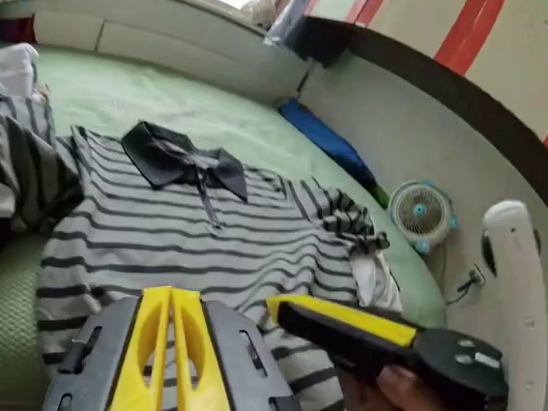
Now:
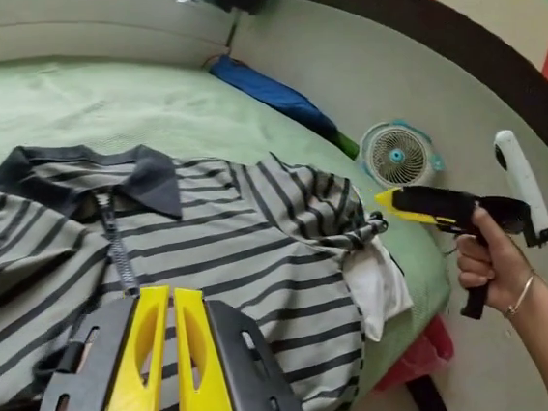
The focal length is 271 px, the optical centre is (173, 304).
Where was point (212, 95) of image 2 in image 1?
[276, 129]
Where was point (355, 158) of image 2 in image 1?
[385, 208]
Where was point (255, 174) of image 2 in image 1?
[298, 187]
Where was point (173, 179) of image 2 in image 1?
[242, 176]
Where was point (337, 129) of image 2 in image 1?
[376, 181]
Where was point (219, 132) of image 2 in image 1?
[278, 158]
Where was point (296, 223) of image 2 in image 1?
[322, 221]
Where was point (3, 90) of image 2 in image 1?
[113, 79]
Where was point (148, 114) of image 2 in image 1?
[227, 130]
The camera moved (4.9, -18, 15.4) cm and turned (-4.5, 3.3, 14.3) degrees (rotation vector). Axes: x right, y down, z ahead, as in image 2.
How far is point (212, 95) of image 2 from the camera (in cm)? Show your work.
In image 1: (276, 129)
Lens distortion: too large to triangulate
Depth ≈ 94.0 cm
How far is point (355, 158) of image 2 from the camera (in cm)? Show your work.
In image 1: (385, 208)
Lens distortion: too large to triangulate
Depth ≈ 97.4 cm
